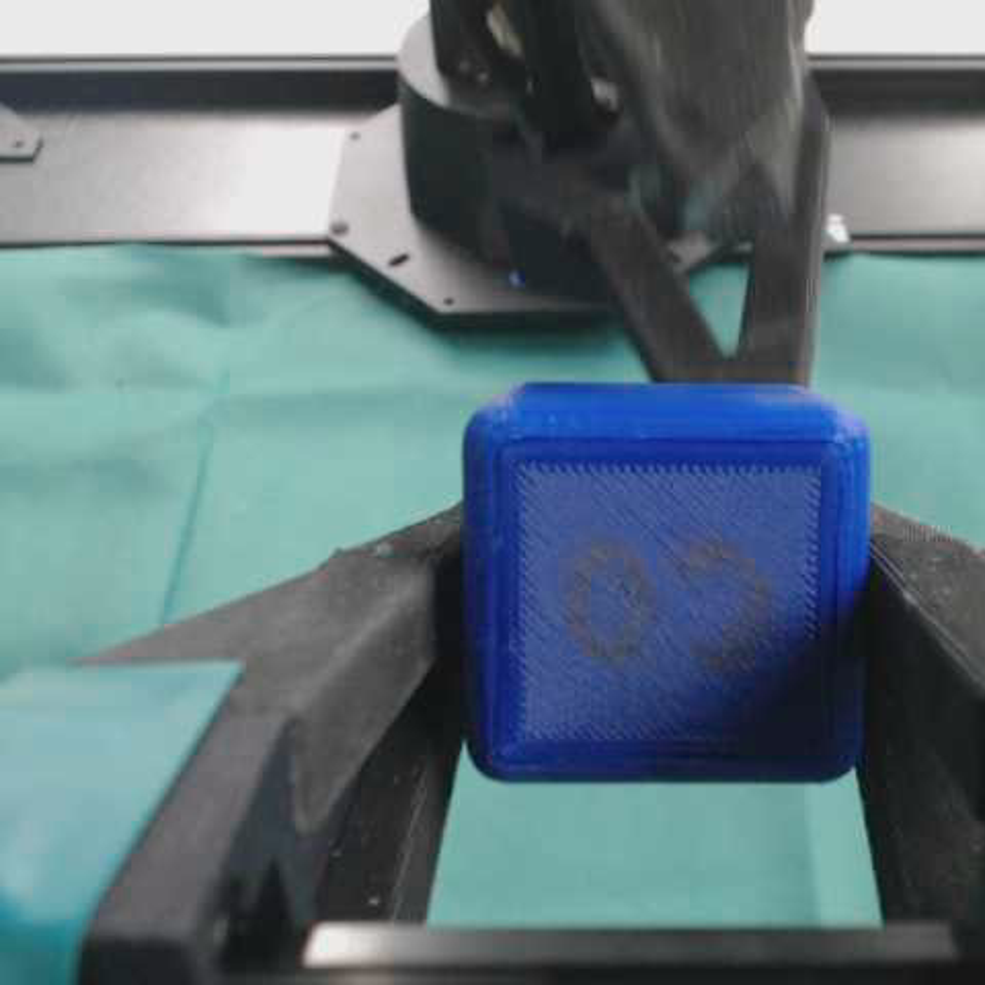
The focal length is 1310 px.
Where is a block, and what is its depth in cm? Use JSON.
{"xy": [663, 587], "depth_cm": 12.7}
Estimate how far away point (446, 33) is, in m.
0.560
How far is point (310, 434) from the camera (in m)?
0.551
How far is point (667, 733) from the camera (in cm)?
13.0
